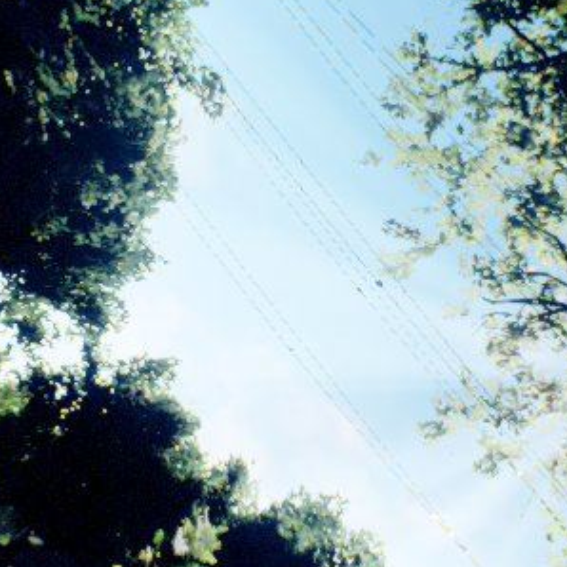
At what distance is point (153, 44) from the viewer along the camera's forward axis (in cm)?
3718

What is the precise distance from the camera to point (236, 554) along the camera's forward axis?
4288 cm

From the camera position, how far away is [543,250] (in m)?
13.3

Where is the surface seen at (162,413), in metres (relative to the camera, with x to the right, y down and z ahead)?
(-10.90, 11.89, 56.58)

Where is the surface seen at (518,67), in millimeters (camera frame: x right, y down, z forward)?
(5150, -4720, 12970)

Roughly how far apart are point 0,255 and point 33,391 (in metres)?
16.5

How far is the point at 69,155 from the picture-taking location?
133ft

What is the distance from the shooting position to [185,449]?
57.8 m

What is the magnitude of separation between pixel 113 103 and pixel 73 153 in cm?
519

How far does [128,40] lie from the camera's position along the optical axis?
37464 mm

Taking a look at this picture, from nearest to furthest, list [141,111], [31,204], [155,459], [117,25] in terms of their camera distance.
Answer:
[117,25] → [31,204] → [141,111] → [155,459]

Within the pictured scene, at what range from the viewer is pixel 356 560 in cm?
4635

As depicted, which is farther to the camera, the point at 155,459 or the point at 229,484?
the point at 155,459

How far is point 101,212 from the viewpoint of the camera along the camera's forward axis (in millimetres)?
48917

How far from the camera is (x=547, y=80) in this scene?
11.4m

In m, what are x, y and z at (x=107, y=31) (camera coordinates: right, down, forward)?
(-9.96, -14.45, 35.47)

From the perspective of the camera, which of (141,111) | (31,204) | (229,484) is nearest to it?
(31,204)

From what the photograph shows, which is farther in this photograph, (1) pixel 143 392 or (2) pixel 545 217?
(1) pixel 143 392

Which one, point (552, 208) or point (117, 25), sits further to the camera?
point (117, 25)

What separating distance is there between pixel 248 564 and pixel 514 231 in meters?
37.3

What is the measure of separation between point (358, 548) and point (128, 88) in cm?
3418

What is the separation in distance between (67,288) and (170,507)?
773 inches

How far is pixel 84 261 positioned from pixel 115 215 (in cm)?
523
